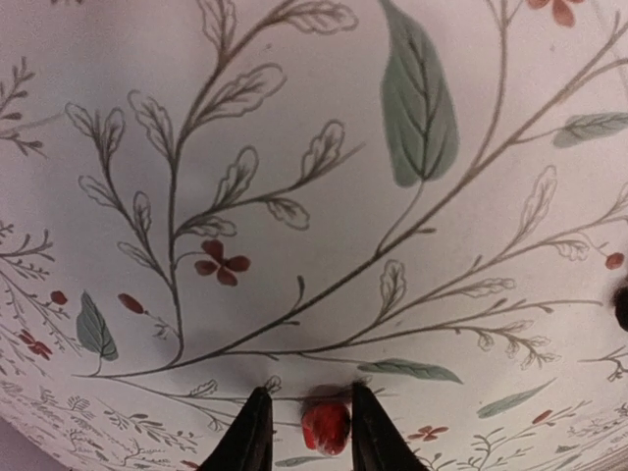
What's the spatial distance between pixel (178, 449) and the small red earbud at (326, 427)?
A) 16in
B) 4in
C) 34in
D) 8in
B)
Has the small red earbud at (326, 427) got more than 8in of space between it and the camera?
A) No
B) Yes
A)
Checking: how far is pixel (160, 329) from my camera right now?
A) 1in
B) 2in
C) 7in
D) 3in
D)
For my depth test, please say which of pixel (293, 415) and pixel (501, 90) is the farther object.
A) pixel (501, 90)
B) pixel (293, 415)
B)
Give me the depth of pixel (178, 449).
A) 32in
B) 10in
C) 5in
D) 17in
C)
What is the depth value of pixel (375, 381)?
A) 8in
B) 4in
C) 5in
B)
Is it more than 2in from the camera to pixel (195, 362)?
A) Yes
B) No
A)
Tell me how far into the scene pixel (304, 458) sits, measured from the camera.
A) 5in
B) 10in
A)
